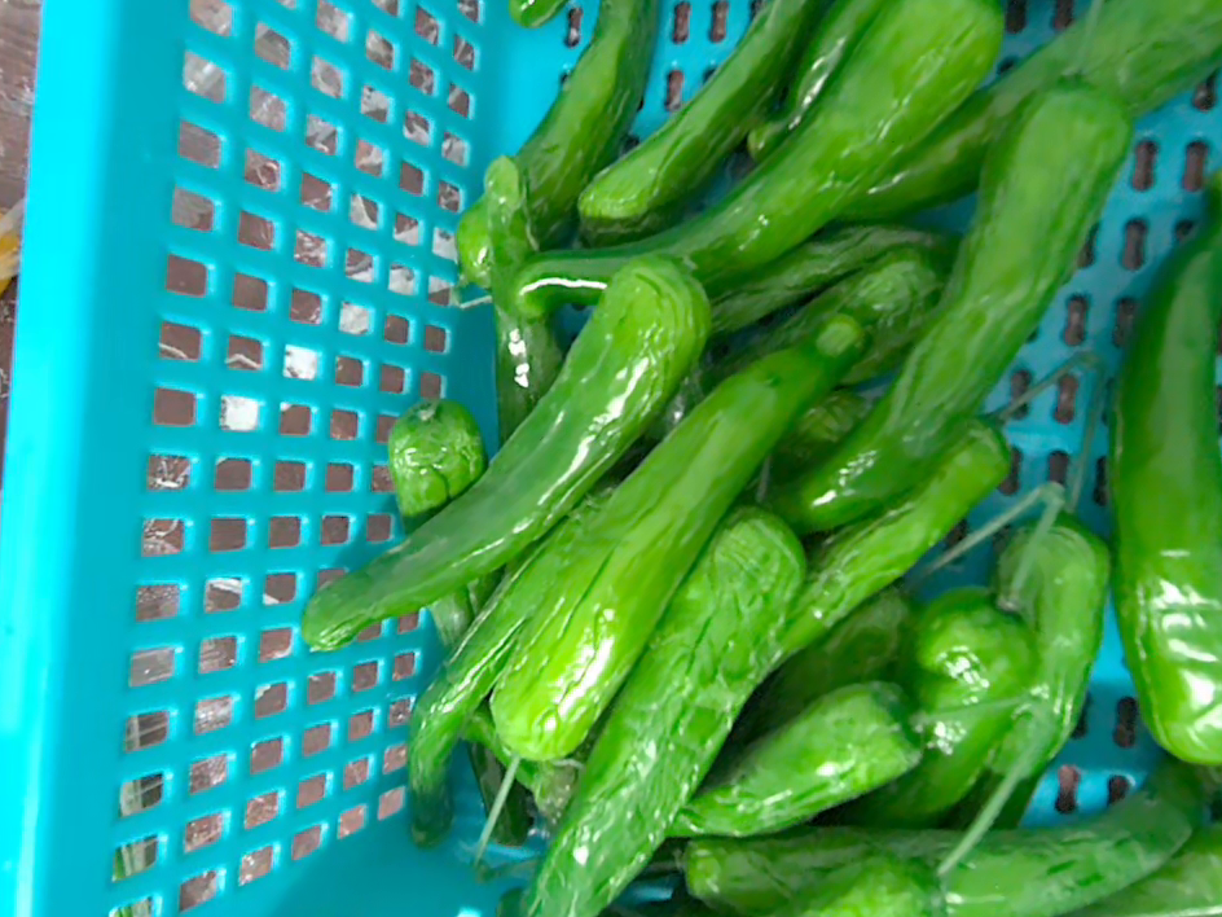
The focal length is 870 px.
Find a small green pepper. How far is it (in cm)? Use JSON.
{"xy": [1187, 605], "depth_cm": 16.9}
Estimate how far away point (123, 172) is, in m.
0.152
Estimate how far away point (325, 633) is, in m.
0.198
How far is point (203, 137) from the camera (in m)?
0.173
